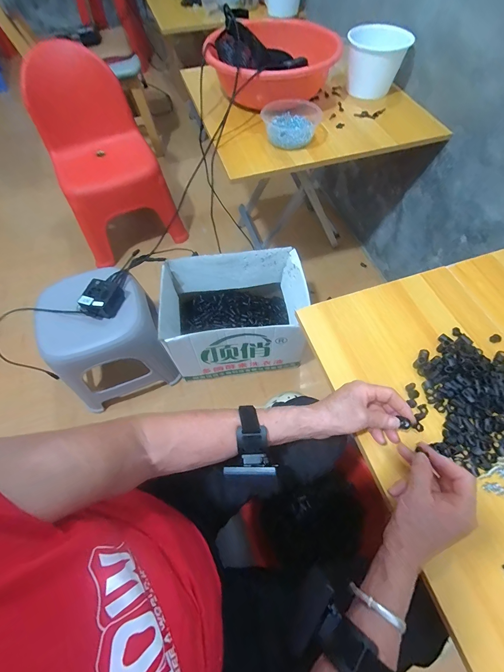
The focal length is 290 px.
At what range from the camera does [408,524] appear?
0.298m

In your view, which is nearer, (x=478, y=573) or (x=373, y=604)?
(x=373, y=604)

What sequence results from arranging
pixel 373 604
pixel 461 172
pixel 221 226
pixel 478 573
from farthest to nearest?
pixel 221 226 > pixel 461 172 > pixel 478 573 > pixel 373 604

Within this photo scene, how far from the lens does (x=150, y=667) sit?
208mm

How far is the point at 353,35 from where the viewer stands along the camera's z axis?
2.528 ft

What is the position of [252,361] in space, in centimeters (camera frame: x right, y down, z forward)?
(0.3, 7.8, 89.1)

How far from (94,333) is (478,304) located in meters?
0.794

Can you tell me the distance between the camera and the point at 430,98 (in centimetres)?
78.6

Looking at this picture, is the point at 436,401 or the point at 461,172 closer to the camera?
the point at 436,401

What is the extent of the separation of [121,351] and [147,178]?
0.669 m

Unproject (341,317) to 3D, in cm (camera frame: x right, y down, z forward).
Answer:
(15.0, -3.2, 49.1)

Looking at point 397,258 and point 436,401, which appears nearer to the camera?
point 436,401

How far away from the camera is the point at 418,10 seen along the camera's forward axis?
2.420ft

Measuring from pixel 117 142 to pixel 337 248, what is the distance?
3.085ft

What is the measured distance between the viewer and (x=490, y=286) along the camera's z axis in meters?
0.507

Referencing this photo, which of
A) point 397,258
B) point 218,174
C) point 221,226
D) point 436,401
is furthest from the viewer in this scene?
point 221,226

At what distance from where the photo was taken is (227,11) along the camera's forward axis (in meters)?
0.686

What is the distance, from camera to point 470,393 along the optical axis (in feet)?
1.331

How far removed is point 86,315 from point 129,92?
113.6 cm

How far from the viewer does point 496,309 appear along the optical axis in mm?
484

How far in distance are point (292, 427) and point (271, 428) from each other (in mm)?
25

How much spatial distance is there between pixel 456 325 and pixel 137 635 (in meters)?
0.540

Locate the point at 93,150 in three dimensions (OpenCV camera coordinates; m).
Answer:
(-0.609, -0.712, 1.119)
